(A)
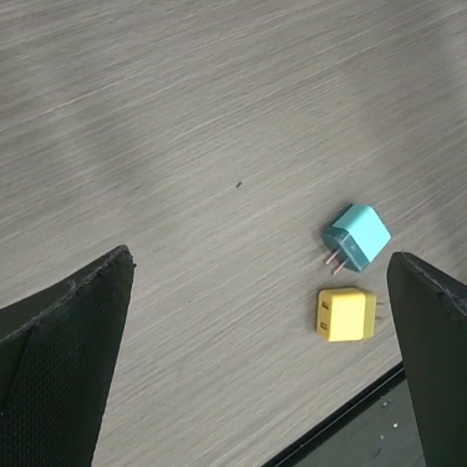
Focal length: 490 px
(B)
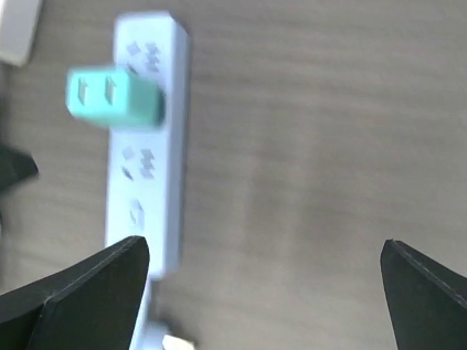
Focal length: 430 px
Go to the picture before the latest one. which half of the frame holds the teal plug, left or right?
right

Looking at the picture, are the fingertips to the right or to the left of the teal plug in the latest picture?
right

